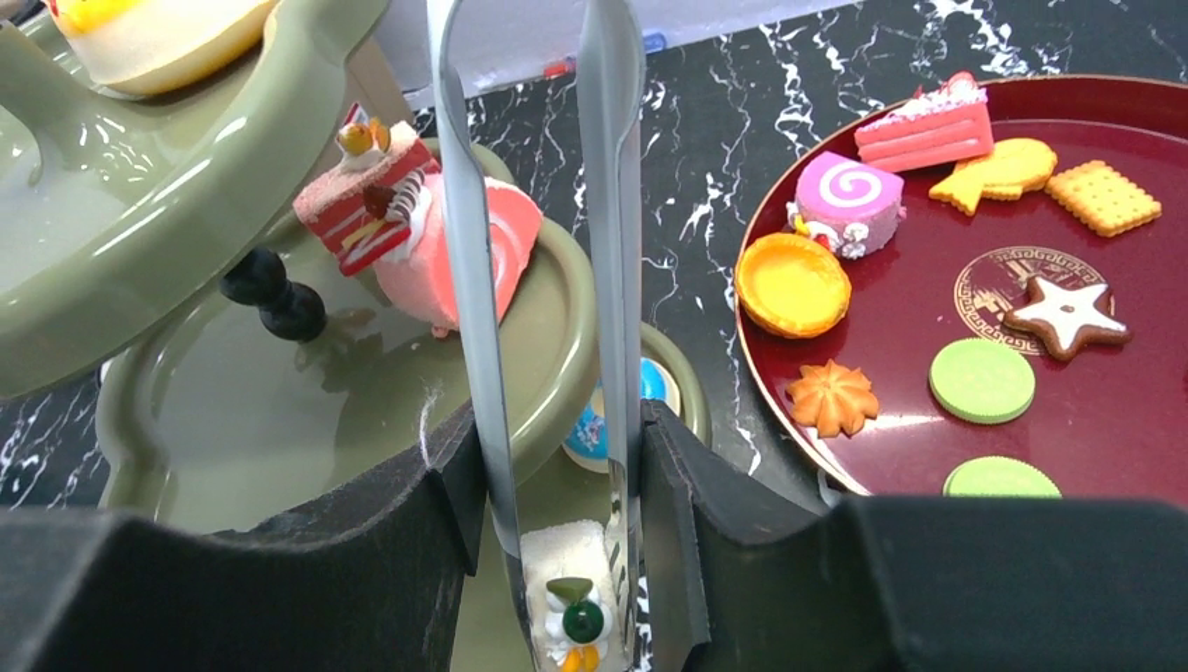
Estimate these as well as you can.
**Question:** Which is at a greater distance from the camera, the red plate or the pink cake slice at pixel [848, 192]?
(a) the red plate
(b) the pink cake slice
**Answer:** (b) the pink cake slice

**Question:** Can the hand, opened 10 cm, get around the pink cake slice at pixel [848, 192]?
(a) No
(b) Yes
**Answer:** (b) Yes

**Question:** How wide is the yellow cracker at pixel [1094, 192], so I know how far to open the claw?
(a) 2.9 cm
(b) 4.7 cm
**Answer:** (b) 4.7 cm

